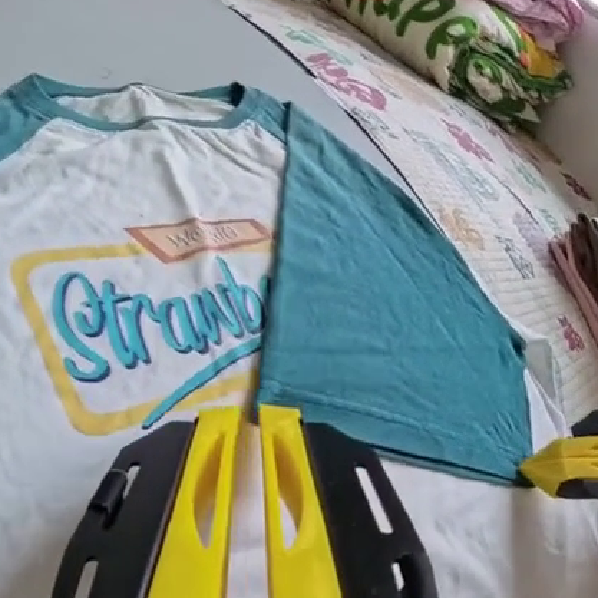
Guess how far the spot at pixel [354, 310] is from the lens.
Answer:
62.9 cm.
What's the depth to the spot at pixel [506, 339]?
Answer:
79.9 cm.
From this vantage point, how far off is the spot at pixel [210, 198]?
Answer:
66.2 cm.
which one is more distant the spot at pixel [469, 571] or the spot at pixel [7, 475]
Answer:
The spot at pixel [469, 571].
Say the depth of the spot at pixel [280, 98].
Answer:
107.4 cm.
